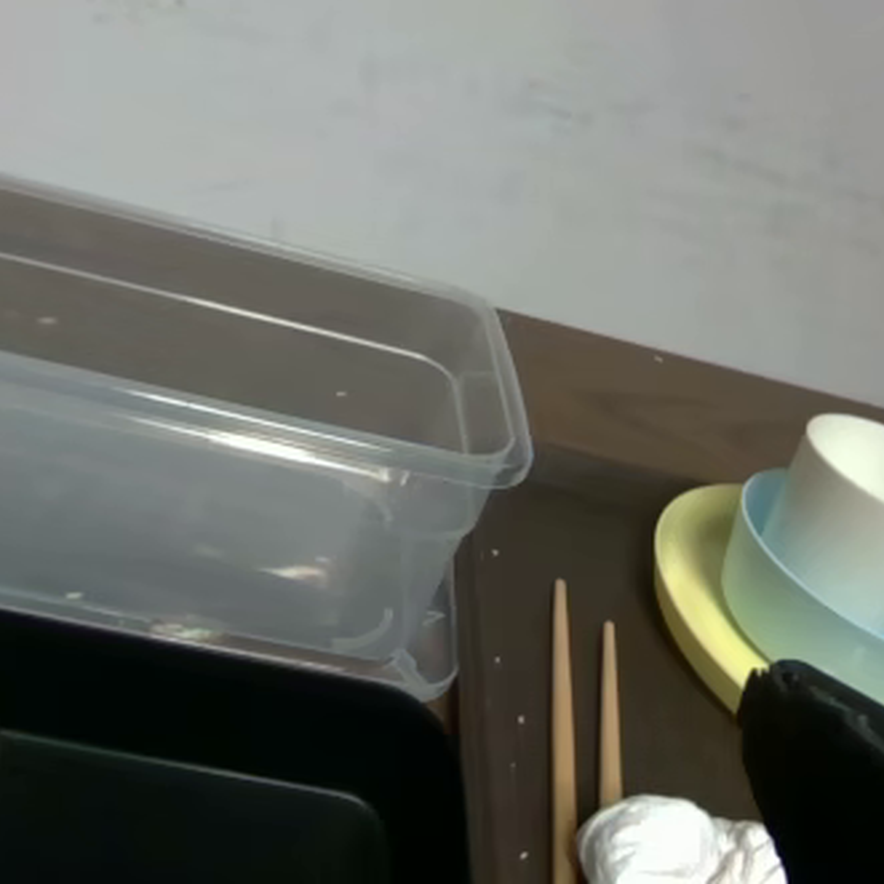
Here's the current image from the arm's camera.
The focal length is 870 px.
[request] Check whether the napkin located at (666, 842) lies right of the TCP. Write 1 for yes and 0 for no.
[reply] 1
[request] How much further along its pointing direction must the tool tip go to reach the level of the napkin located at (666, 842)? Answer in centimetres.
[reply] 9.3
